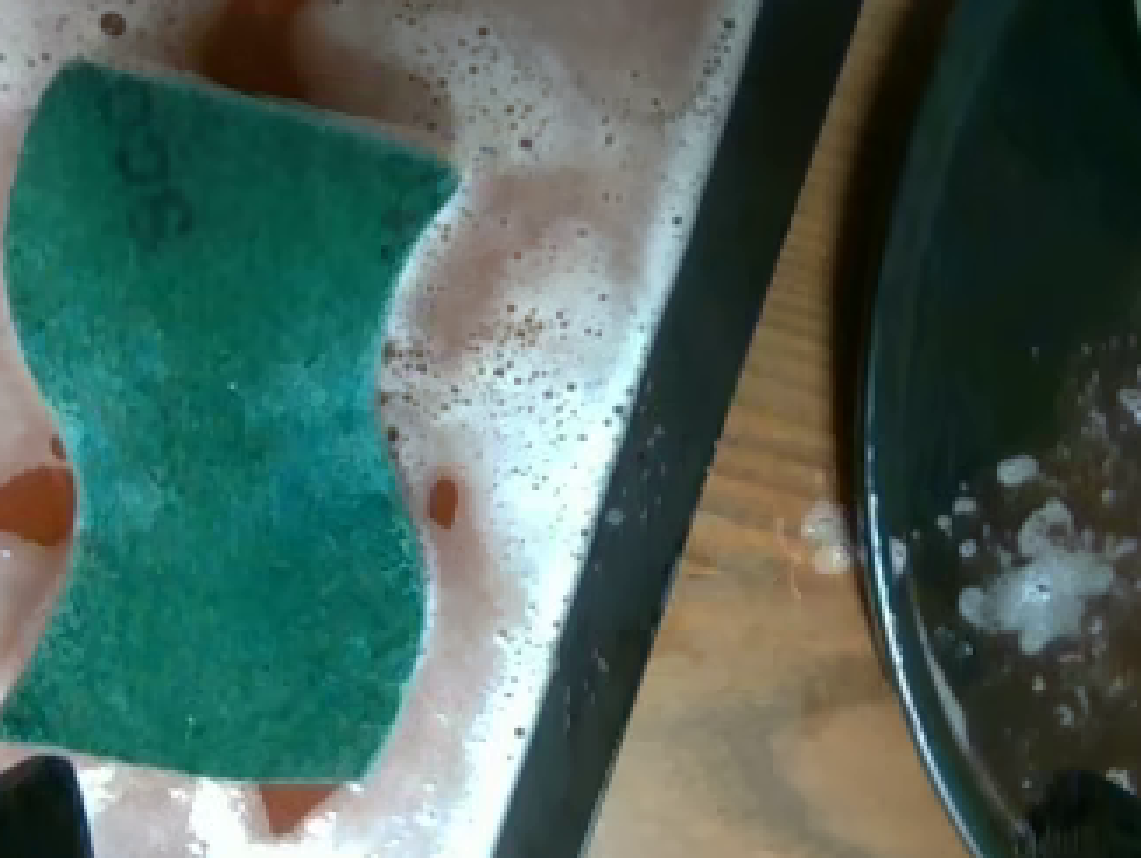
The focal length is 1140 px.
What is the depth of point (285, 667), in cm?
19.5
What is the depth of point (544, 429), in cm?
22.5
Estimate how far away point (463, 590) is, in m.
0.23
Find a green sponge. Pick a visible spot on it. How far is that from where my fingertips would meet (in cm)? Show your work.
Where the fingertips would meet: pixel (546, 824), depth ~ 9.5 cm
Green sponge: pixel (218, 215), depth ~ 18.5 cm
Forward = object depth - fingertip depth = 18.5 - 9.5 = 9.0 cm
Right of the fingertips ~ -5.4 cm
Down from the fingertips ~ -6.7 cm
Straight-line distance = sqrt(forward**2 + right**2 + down**2) = sqrt(9.0**2 + (-5.4)**2 + (-6.7)**2) = 12.5 cm
